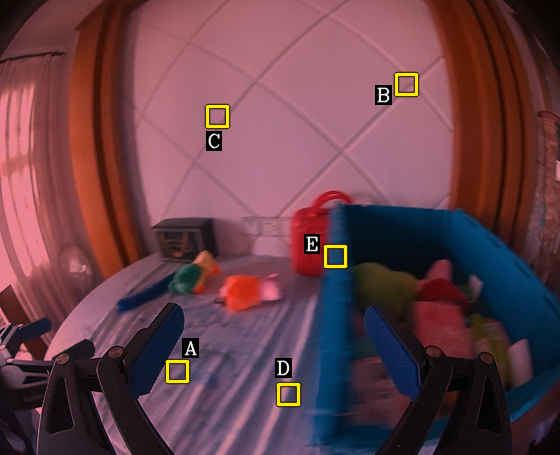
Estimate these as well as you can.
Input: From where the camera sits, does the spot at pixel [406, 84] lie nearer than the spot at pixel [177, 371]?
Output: nope
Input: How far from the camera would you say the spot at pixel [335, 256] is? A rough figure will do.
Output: roughly 322 mm
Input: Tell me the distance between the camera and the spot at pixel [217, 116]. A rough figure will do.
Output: roughly 772 mm
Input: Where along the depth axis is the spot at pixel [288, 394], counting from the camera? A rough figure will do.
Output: roughly 364 mm
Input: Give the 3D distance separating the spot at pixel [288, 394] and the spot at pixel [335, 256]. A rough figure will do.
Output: roughly 316 mm
